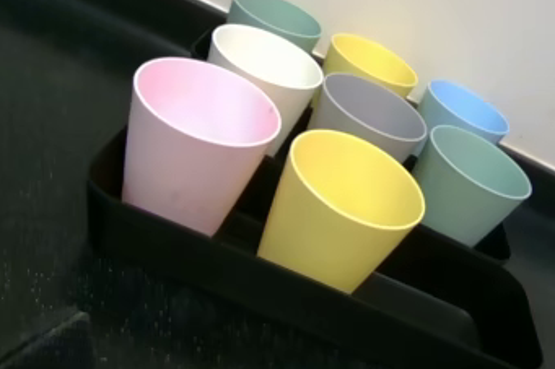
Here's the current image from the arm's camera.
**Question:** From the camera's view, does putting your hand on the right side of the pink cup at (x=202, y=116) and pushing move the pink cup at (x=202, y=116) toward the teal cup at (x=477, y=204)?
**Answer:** no

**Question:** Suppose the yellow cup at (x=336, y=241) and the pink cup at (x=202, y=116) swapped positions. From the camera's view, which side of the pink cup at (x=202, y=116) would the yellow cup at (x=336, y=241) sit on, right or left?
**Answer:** left

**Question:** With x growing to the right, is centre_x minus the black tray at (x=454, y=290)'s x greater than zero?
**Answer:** no

